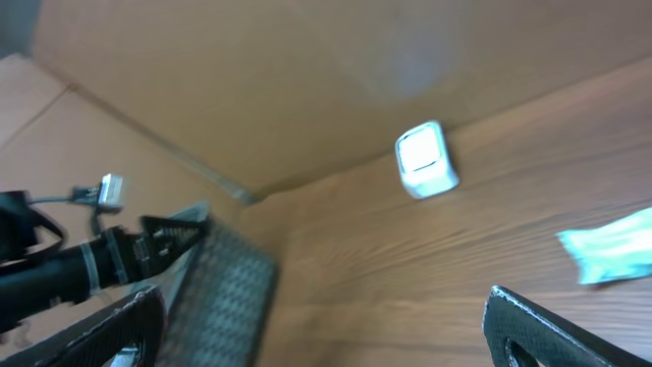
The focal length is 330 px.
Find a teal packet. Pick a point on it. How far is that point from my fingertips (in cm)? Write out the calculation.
Where the fingertips would meet: at (322, 303), depth ≈ 9.5 cm
Teal packet: at (609, 249), depth ≈ 41.7 cm
Forward = object depth − fingertip depth = 41.7 − 9.5 = 32.2 cm
Right of the fingertips ≈ 36.6 cm
Down from the fingertips ≈ 5.1 cm
Straight-line distance = √(forward² + right² + down²) = √(32.2² + 36.6² + 5.1²) = 49.0 cm
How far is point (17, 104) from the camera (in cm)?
88.7
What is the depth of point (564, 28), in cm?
53.6
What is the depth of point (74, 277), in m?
0.340
